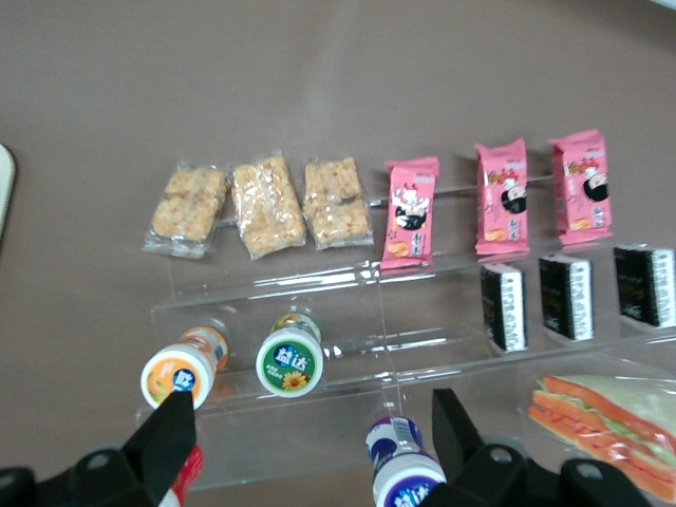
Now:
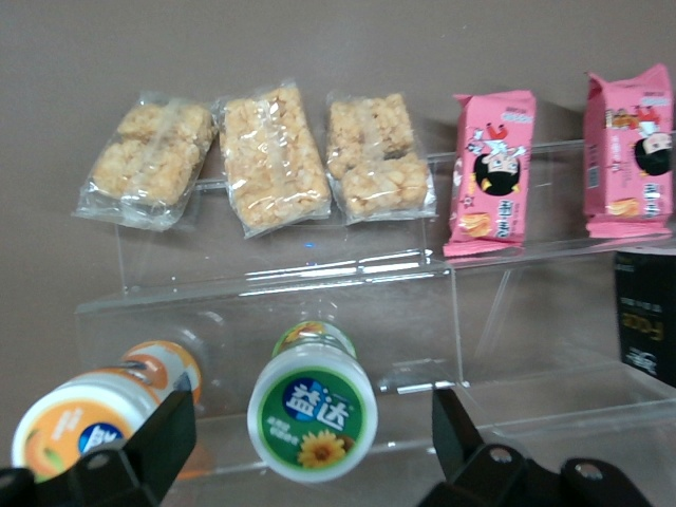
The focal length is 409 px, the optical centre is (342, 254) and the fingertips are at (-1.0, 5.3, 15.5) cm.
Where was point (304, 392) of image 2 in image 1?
[284, 352]
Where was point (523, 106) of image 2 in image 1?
[428, 171]
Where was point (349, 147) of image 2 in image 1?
[317, 197]
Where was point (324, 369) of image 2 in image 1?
[294, 340]
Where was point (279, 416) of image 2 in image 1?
[272, 364]
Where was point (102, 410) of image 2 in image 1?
[183, 362]
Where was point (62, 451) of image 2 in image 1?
[165, 382]
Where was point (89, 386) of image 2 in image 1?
[175, 350]
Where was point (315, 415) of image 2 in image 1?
[290, 363]
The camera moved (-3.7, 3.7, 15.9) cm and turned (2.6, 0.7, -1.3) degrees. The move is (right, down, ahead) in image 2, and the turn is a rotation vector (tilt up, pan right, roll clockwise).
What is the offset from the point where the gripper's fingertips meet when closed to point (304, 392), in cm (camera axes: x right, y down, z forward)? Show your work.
Same point in image 1: (284, 352)
Lens distortion: small
Without the rotation = (284, 352) rotated by (-2.6, -0.7, 1.3) degrees = (276, 371)
Disparity in x = 276 - 304 = -28 px
Pixels from centre = 276 - 342 = -66 px
Depth = (focal length * move right - pixels from centre * move ahead) / disparity = (409 * (-3.7) - (-66) * 15.9) / (-28) = (-1513.3 - (-1049.4)) / (-28) = -463.9 / (-28) = 16.6 cm
Right of the camera = (x - centre x) * depth / focal length = (304 - 342) * 16.6 / 409 = -1.5 cm
Down from the camera = (y - centre y) * depth / focal length = (392 - 254) * 16.6 / 409 = 5.6 cm
From the fingertips = (right, down, depth) - fingertips = (-1.5, 5.6, 16.6) - (-1.0, 5.3, 15.5) = (-0.5, 0.3, 1.1) cm
Between the fingers? maybe
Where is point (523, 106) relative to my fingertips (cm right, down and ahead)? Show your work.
Same point in image 1: (428, 171)
Lens distortion: small
Without the rotation = (428, 171) rotated by (-2.6, -0.7, 1.3) degrees = (424, 192)
Disparity in x = 424 - 523 = -99 px
Pixels from centre = 424 - 342 = 82 px
Depth = (focal length * move right - pixels from centre * move ahead) / disparity = (409 * (-3.7) - 82 * 15.9) / (-99) = (-1513.3 - 1303.8) / (-99) = -2817.1 / (-99) = 28.5 cm
Right of the camera ≈ 12.7 cm
Down from the camera ≈ -10.4 cm
From the fingertips = (right, down, depth) - fingertips = (12.7, -10.4, 28.5) - (-1.0, 5.3, 15.5) = (13.7, -15.7, 13.0) cm
Between the fingers? no
